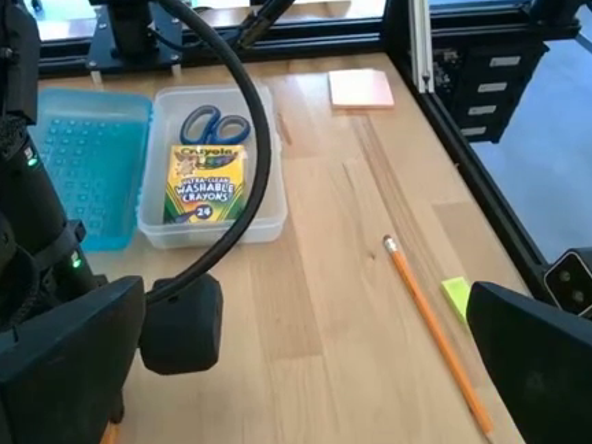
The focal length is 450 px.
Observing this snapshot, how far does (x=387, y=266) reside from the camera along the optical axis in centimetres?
40.1

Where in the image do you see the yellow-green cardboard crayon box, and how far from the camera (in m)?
(202, 185), 0.407 m

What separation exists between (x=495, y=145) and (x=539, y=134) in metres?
0.218

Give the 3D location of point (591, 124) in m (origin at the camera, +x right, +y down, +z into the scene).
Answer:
(1.233, -0.410, 1.932)

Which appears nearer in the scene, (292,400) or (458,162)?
(292,400)

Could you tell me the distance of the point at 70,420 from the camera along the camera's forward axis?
0.240 ft

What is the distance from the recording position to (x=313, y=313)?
0.366 metres

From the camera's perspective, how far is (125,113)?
0.510 meters

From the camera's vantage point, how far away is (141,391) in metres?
0.317

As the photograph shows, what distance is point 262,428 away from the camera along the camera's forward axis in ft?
1.000

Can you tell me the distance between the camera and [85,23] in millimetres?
652

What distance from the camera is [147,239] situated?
409 millimetres

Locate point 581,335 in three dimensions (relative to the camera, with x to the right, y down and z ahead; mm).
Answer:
(49, 19, 79)

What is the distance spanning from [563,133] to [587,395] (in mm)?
2120

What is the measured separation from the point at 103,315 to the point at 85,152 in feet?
1.452

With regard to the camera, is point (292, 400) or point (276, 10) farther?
point (276, 10)

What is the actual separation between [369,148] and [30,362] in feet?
1.552

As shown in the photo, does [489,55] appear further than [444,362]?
Yes
